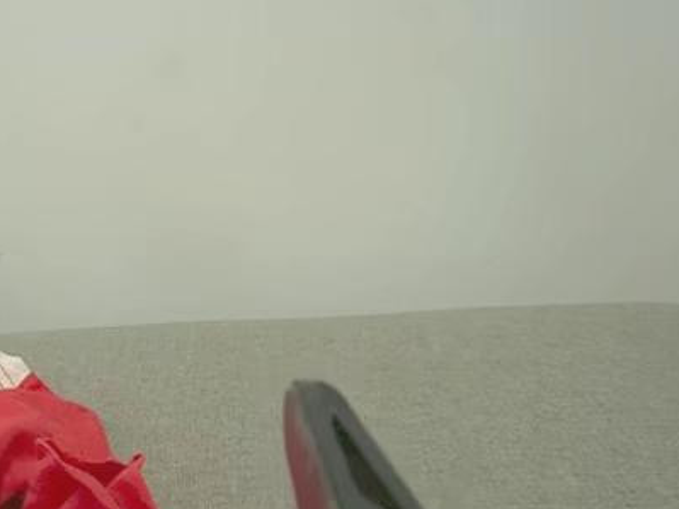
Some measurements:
Work out which of the spot at pixel <550, 465> and the spot at pixel <499, 293> is closer to the camera.
(A) the spot at pixel <550, 465> (B) the spot at pixel <499, 293>
A

Say which is more distant from the camera: the spot at pixel <373, 293> or the spot at pixel <621, 501>.
(A) the spot at pixel <373, 293> (B) the spot at pixel <621, 501>
A

The spot at pixel <586, 97> — depth?
(A) 335 mm (B) 686 mm
B

How far is the spot at pixel <657, 17> from where the picture was taken?
(A) 677 mm (B) 1300 mm (C) 352 mm
A

Need depth of the spot at pixel <445, 249> from the camera.
(A) 708 mm (B) 1460 mm (C) 343 mm
A

What is the true 3D distance from the spot at pixel <445, 249> to the spot at pixel <550, 465>?
(A) 627 mm (B) 354 mm
B

